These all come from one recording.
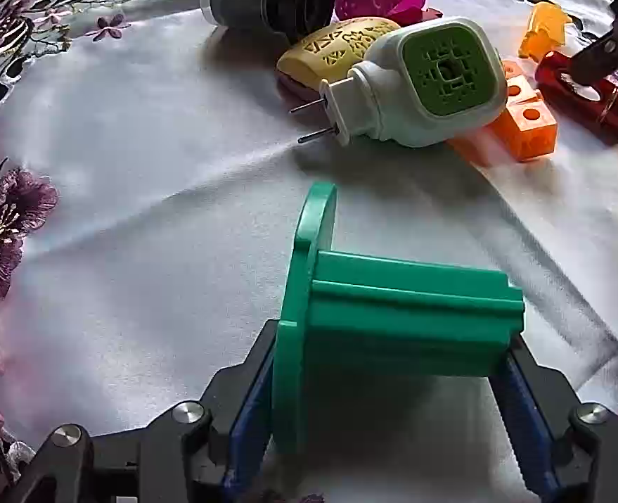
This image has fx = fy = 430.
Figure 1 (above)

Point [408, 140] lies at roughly 16.6 centimeters from the camera.
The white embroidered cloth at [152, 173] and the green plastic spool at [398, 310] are 11.4 centimeters apart.
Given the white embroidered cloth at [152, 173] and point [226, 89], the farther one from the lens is point [226, 89].
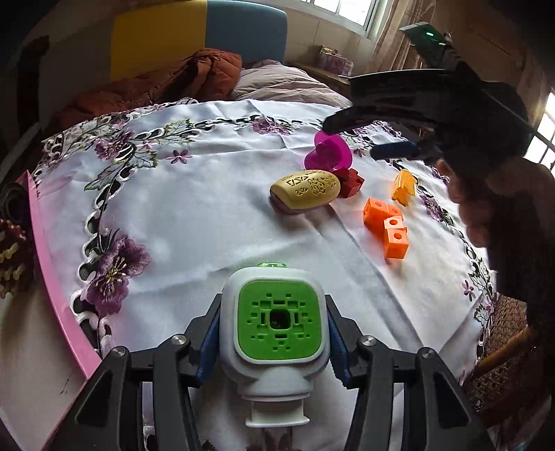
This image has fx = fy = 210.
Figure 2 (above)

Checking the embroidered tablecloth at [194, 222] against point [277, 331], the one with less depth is point [277, 331].
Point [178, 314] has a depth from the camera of 11.5 centimeters.
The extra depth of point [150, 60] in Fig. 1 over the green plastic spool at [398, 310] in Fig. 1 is 10.3 centimeters.
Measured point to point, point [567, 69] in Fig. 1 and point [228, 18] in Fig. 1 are 19.9 centimeters apart.
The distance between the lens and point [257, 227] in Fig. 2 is 16.9 centimeters.
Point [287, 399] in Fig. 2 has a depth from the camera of 7.3 centimeters.
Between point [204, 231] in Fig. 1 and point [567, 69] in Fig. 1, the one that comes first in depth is point [204, 231] in Fig. 1.
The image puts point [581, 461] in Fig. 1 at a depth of 6.0 centimeters.
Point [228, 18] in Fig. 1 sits 21.0 centimeters from the camera.
